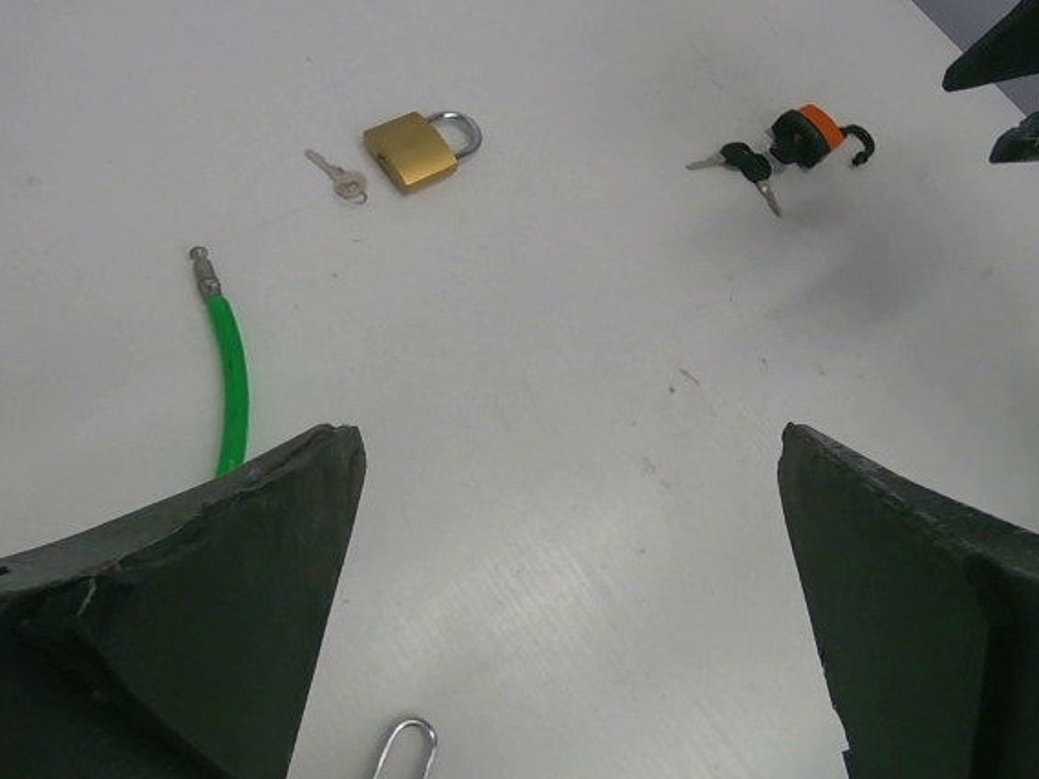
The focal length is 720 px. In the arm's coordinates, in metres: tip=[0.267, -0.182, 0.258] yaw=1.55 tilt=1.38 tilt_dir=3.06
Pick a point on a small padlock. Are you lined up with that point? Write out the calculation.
Small padlock: at (405, 145)
Where the gripper would land, going straight down: (439, 609)
Gap right in the picture ≈ -0.050 m
Gap up in the picture ≈ 0.268 m
Picture right, in the arm's axes = (cos(yaw), sin(yaw)) = (cos(1.55), sin(1.55)) = (0.021, 1.000)
Picture up, in the arm's axes = (-sin(yaw), cos(yaw)) = (-1.000, 0.021)
Move = gap right * picture right + gap up * picture up = -0.050 * (0.021, 1.000) + 0.268 * (-1.000, 0.021) = (-0.269, -0.044) m
Target = tip + move = (0.267, -0.182) + (-0.269, -0.044) = (-0.002, -0.226) m
Length of the move = sqrt((-0.269)^2 + (-0.044)^2) = 0.273 m
Lined up (within 0.02 m)? 0.273 >= 0.02, so no
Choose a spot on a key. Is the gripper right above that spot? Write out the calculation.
Key: at (348, 181)
Where the gripper would land, going straight down: (439, 609)
Gap right in the picture ≈ -0.080 m
Gap up in the picture ≈ 0.244 m
Picture right, in the arm's axes = (cos(yaw), sin(yaw)) = (cos(1.55), sin(1.55)) = (0.021, 1.000)
Picture up, in the arm's axes = (-sin(yaw), cos(yaw)) = (-1.000, 0.021)
Move = gap right * picture right + gap up * picture up = -0.080 * (0.021, 1.000) + 0.244 * (-1.000, 0.021) = (-0.246, -0.075) m
Target = tip + move = (0.267, -0.182) + (-0.246, -0.075) = (0.021, -0.257) m
Length of the move = sqrt((-0.246)^2 + (-0.075)^2) = 0.257 m
Lined up (within 0.02 m)? 0.257 >= 0.02, so no
